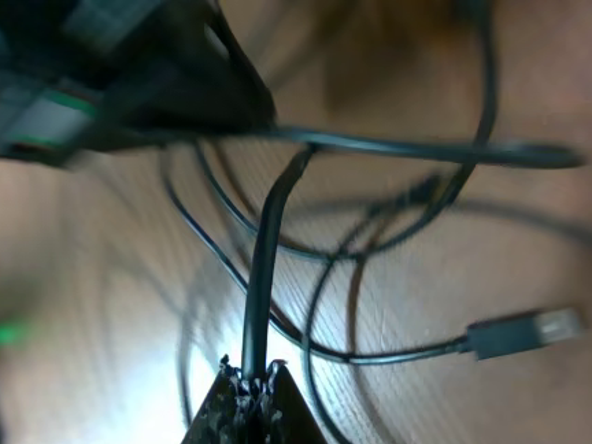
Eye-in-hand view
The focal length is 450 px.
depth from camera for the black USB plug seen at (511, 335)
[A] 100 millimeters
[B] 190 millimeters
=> B
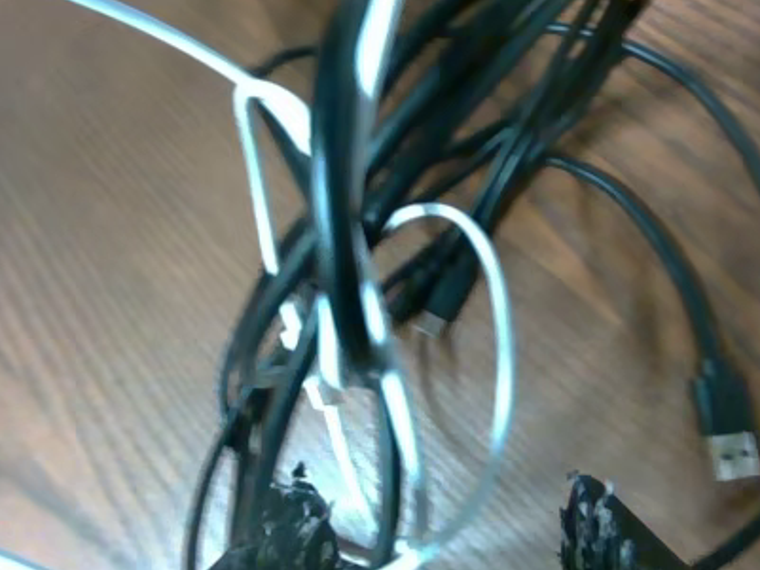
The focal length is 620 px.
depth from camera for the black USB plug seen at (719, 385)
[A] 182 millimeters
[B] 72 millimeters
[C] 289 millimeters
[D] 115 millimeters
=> A
